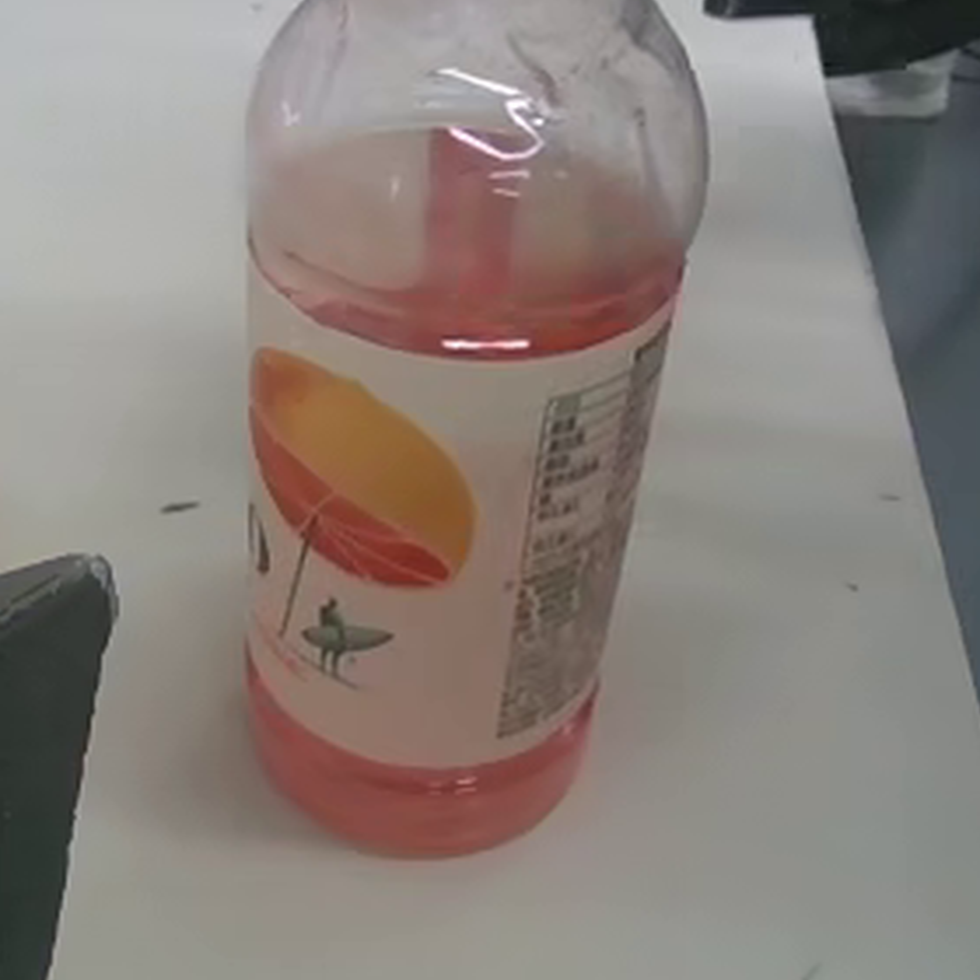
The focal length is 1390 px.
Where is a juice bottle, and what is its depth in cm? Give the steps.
Location: (477, 131)
Endpoints: (250, 230), (688, 241)
Size in pixels = √((688 − 250)² + (241 − 230)²) = 438 px
True size ≈ 5.7 cm
Distance = focal length × true size / size in pixels = 1390 × 5.7 / 438 = 18.1 cm
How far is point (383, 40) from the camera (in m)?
0.168
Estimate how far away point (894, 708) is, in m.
0.264
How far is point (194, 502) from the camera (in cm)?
29.5
